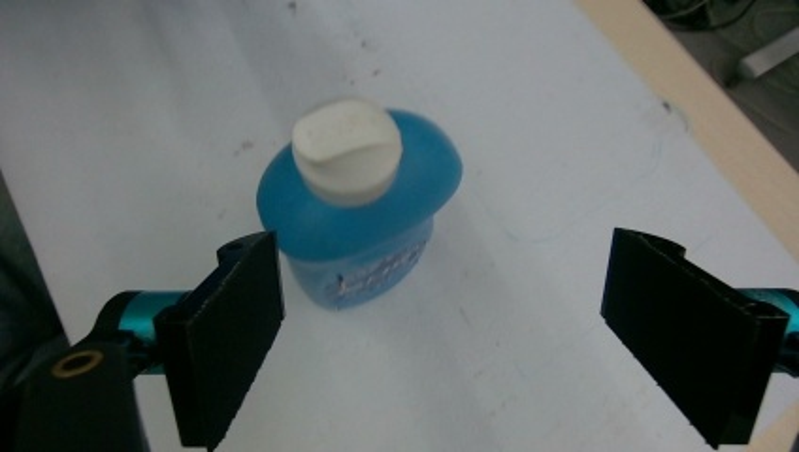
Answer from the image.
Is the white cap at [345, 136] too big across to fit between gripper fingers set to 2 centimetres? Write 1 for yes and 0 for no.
1

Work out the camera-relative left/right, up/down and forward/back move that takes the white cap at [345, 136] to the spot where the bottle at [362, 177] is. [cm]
right 0.4 centimetres, down 1.1 centimetres and forward 0.3 centimetres

